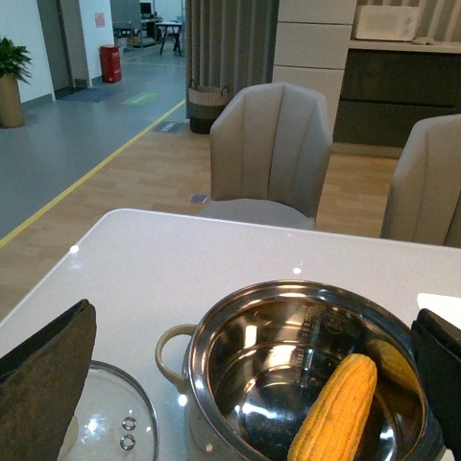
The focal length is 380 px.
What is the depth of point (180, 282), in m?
0.686
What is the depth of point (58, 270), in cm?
71.6
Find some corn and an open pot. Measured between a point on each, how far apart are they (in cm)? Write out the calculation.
Corn: pixel (336, 408), depth ≈ 33.3 cm
Open pot: pixel (308, 375), depth ≈ 45.4 cm
Difference across the image ≈ 1.5 cm
Depth difference = 45.4 − 33.3 = 12.1 cm
Straight-line distance = √(difference across the image² + depth difference²) = √(1.5² + 12.1²) = 12.2 cm
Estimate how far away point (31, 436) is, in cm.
7.2
